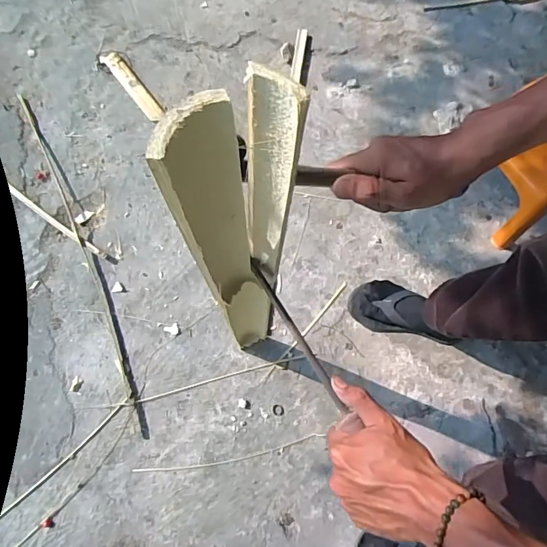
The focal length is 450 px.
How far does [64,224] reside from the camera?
1.157 m

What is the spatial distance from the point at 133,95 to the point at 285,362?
852 millimetres

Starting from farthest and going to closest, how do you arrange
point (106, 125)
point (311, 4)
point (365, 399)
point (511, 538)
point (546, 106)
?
1. point (311, 4)
2. point (106, 125)
3. point (365, 399)
4. point (546, 106)
5. point (511, 538)

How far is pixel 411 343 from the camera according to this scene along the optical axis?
111.5cm

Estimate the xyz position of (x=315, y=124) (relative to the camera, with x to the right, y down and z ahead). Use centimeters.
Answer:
(11.7, -41.9, 126.6)

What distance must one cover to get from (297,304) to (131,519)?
601 millimetres

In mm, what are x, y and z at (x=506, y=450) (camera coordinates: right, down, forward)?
(541, 411, 1043)

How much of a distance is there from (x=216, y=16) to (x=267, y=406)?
3.765 feet

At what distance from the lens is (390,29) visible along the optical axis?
1.384 meters

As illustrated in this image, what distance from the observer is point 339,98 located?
130.7cm

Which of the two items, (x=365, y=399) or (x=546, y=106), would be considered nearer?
(x=546, y=106)

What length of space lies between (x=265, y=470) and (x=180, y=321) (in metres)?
0.396

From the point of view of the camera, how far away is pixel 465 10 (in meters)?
1.431

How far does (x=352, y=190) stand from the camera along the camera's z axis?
0.399 meters

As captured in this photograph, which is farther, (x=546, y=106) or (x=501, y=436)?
(x=501, y=436)

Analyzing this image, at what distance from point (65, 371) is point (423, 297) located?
0.864 metres

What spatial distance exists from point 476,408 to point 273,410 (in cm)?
48.1

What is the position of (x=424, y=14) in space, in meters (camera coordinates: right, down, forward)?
(0.474, -0.816, 1.413)

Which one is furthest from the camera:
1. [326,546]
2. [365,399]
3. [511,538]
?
[326,546]

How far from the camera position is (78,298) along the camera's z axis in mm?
1099

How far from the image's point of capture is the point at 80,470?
990 mm

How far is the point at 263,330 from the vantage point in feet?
3.370

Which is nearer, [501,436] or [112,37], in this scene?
[501,436]
